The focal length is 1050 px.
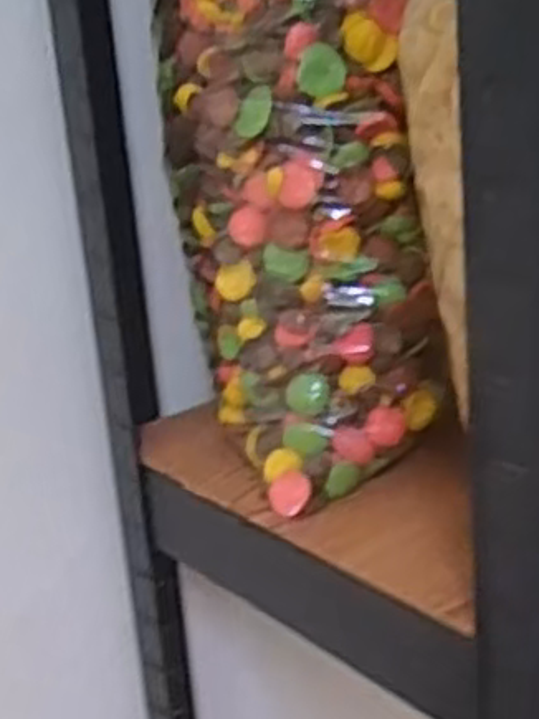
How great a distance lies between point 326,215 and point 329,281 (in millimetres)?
31

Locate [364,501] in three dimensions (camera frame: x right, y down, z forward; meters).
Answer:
(0.044, 0.065, 0.481)

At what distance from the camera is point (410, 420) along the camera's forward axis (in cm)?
49.2

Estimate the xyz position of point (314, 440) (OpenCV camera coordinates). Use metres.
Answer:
(0.021, 0.037, 0.482)

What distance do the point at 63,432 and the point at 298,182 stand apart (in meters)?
0.219

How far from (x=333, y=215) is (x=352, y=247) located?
0.055 feet

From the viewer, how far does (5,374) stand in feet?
1.874

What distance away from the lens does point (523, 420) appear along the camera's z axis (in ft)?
1.119

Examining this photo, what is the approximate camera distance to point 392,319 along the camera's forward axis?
0.481 meters

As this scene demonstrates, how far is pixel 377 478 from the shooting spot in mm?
496

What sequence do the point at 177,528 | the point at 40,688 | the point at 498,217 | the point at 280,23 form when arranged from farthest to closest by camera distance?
the point at 40,688 > the point at 177,528 > the point at 280,23 > the point at 498,217

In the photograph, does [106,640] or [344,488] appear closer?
[344,488]

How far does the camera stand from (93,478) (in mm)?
620

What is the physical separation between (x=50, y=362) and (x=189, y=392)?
82 mm

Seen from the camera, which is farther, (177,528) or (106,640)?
(106,640)

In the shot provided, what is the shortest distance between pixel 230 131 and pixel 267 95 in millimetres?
24

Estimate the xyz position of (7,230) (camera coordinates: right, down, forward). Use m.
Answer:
(-0.131, -0.065, 0.538)

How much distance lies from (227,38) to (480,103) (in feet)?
0.613

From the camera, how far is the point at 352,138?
466 mm

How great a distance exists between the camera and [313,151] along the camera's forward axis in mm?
467

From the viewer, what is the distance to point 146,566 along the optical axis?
575mm

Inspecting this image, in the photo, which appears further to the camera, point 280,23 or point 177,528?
point 177,528

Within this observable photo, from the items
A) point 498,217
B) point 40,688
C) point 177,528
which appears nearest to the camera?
point 498,217
